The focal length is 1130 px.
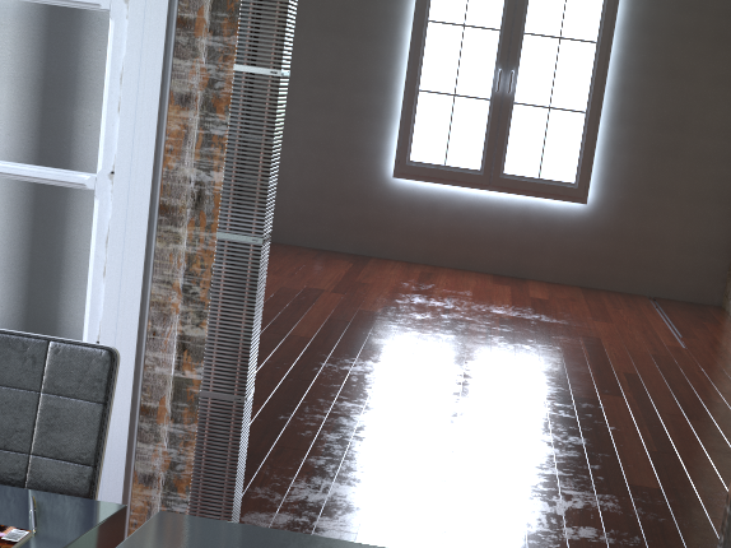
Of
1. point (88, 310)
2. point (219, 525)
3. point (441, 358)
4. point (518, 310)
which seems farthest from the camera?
point (518, 310)

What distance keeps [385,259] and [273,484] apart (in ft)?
17.4

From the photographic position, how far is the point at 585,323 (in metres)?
7.75

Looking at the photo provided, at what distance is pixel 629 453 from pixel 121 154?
10.1 feet

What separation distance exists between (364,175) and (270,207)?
6587 millimetres

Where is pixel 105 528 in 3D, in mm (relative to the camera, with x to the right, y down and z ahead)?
(-474, 463, 2071)

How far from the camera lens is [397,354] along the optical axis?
6223 mm

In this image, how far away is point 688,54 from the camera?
8829 millimetres

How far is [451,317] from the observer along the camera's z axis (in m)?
7.36

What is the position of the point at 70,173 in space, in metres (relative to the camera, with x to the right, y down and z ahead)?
(-0.72, -0.24, 2.78)

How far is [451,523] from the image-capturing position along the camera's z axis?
3963 millimetres

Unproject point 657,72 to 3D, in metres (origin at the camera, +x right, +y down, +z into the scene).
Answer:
(2.32, -1.60, 8.88)

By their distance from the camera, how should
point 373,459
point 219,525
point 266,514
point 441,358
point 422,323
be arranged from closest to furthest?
point 219,525 < point 266,514 < point 373,459 < point 441,358 < point 422,323

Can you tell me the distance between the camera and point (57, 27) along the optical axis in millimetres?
3072

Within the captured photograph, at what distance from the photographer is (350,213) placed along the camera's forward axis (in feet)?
30.7

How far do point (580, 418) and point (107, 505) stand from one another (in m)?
3.65

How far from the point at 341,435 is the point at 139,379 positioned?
6.64ft

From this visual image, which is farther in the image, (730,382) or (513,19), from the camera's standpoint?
(513,19)

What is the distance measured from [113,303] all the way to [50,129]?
0.62 metres

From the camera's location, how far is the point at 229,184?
2.72 meters

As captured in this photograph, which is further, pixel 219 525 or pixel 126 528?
pixel 126 528

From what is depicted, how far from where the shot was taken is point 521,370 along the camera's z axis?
245 inches

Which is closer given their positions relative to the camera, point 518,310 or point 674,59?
point 518,310
